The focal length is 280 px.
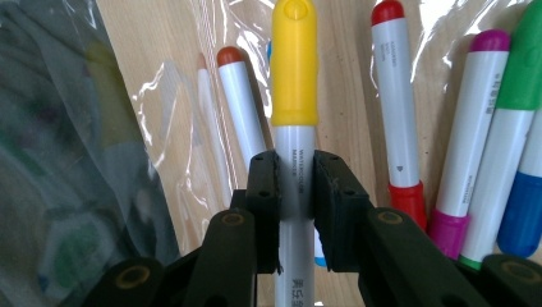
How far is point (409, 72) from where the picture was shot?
133 millimetres

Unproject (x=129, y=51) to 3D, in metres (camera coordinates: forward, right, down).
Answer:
(0.174, -0.088, -0.064)

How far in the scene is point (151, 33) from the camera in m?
0.17

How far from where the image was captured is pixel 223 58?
0.491 ft

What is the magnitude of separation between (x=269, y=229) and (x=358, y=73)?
0.11m

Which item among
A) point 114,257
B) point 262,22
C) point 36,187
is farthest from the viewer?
point 114,257

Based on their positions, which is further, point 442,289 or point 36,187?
point 36,187

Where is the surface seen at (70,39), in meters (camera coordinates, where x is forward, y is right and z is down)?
(0.218, -0.158, -0.090)

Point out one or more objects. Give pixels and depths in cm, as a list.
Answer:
- yellow-capped marker (294,115): 9.5 cm

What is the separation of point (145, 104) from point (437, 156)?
0.589 feet

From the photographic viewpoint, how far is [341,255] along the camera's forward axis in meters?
0.08

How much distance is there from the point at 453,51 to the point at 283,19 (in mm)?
99

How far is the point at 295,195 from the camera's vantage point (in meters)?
0.10

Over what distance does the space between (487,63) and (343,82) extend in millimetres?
64

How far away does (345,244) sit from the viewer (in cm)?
7.6

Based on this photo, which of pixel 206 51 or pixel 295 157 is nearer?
pixel 295 157

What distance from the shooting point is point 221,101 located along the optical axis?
16.9 cm

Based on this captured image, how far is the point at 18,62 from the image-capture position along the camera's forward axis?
0.20 m
